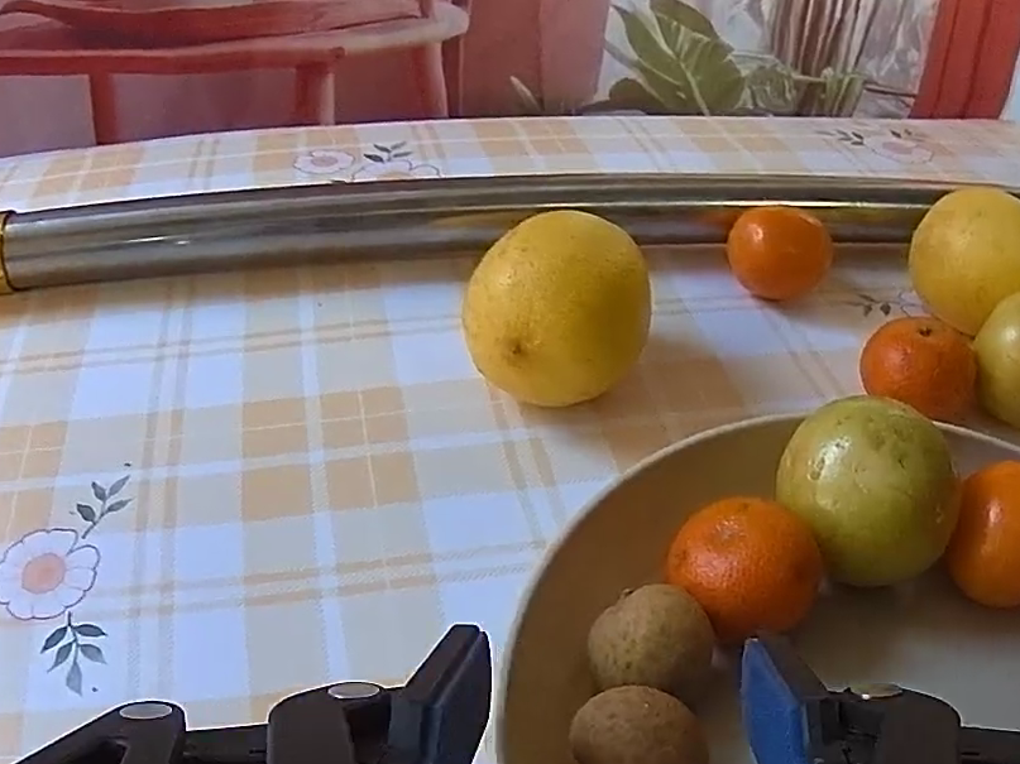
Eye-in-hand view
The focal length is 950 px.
If the robot must leave behind whichever item appears nearer the bottom of the photo, which of the tangerine at (751, 565) or the brown fruit at (638, 741) does it take?
1) the tangerine
2) the brown fruit
1) the tangerine
Would you be wrong to say the tangerine at (751, 565) is in neither the centre nor the right of the picture?
1) no
2) yes
2) yes
